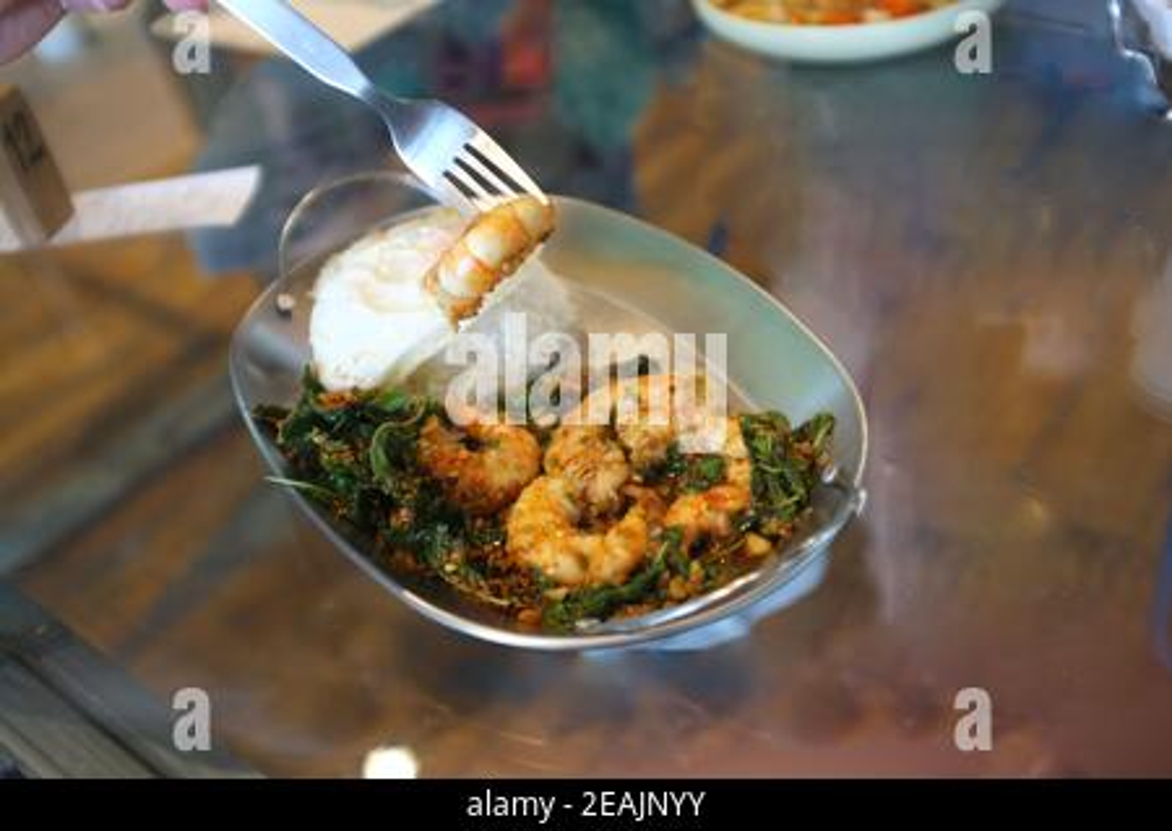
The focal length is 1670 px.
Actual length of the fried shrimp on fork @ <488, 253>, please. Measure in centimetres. 5.0
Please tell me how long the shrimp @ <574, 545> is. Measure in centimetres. 4.6
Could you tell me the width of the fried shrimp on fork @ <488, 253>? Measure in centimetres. 2.1
